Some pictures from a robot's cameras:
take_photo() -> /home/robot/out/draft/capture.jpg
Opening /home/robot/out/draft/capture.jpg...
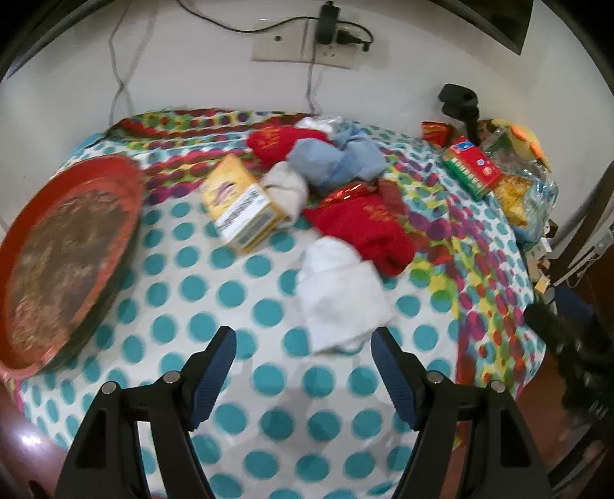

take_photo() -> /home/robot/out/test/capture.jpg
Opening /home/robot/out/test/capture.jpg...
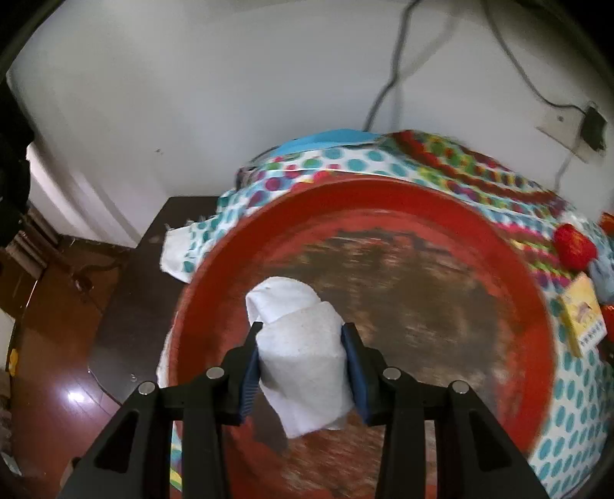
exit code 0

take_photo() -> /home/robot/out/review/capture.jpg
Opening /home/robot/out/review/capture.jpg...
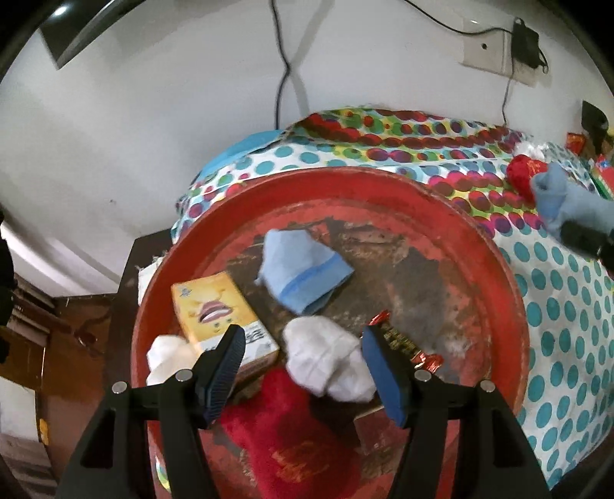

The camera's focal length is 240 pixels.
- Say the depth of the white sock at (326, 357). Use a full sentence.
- The range from the camera to the white sock at (326, 357) is 13.3 cm.
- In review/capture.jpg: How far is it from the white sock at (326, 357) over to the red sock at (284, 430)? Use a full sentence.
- The segment joining the white sock at (326, 357) and the red sock at (284, 430) has a length of 5.2 cm.
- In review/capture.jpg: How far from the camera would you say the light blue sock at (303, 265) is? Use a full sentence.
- Measured from the camera, the light blue sock at (303, 265) is 17.2 cm away.
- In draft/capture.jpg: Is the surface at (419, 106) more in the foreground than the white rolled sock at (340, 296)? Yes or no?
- no
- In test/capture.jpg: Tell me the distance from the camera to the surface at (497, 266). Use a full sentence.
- The camera is separated from the surface at (497, 266) by 18.3 cm.
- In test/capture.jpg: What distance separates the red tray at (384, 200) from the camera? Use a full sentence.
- The camera is separated from the red tray at (384, 200) by 23.4 cm.
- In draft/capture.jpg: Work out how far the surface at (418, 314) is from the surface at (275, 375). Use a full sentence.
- Going straight from the surface at (418, 314) to the surface at (275, 375) covers 13.4 cm.
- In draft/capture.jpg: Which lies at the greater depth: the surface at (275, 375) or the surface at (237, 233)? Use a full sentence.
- When the surface at (275, 375) and the surface at (237, 233) are compared by camera distance, the farther is the surface at (237, 233).
